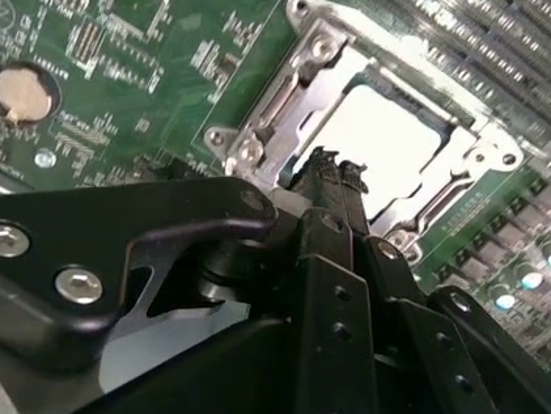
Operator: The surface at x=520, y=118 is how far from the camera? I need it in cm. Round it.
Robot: About 18 centimetres.
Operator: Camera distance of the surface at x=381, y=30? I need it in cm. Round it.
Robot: The camera is 17 centimetres from the surface at x=381, y=30.
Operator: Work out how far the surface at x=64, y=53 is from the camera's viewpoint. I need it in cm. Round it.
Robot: The surface at x=64, y=53 sits about 18 centimetres away.
